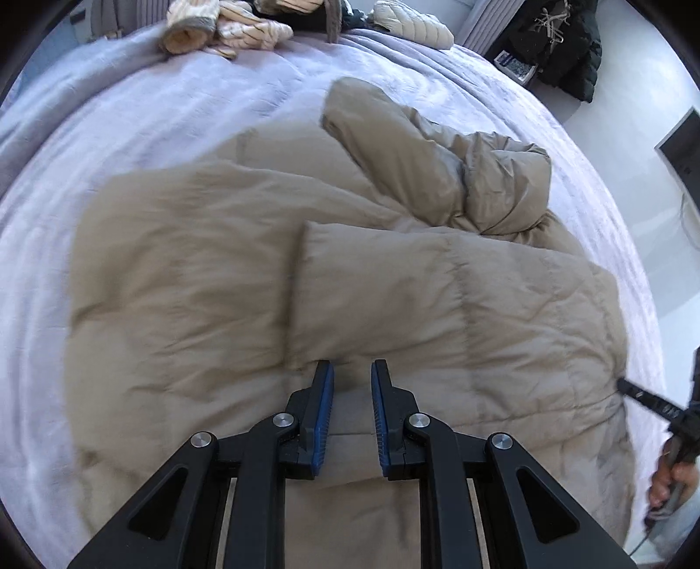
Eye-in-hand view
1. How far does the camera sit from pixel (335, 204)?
5 inches
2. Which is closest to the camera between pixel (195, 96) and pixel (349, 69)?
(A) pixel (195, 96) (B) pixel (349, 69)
(A)
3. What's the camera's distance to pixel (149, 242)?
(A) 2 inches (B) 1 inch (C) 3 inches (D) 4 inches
(D)
